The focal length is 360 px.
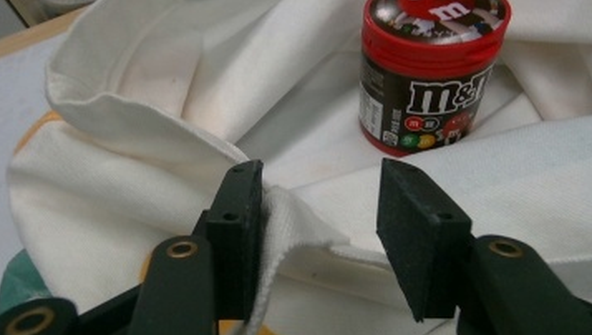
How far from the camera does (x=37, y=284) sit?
15.9 cm

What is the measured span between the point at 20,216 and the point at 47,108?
0.163 meters

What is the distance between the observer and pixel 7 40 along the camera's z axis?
1.281 feet

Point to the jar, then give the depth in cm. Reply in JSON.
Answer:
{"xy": [433, 62], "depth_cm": 15.3}

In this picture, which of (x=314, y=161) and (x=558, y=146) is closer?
(x=558, y=146)

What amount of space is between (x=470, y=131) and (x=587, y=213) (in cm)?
7.9

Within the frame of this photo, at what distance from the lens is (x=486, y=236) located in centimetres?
7.3

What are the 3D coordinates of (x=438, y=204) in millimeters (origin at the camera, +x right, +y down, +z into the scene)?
(31, 8, 79)

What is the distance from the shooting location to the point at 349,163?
8.05 inches

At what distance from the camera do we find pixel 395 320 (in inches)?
5.29

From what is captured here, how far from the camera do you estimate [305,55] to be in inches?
7.83

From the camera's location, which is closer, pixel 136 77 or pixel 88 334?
pixel 88 334

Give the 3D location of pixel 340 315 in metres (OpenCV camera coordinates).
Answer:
(0.017, 0.057, 0.137)

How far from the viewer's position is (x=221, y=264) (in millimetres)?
75

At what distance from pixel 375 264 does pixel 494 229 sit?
1.88 inches

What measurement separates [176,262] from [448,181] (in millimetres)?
112

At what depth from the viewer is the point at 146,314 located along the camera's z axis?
0.177 ft

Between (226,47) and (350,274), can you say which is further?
(226,47)
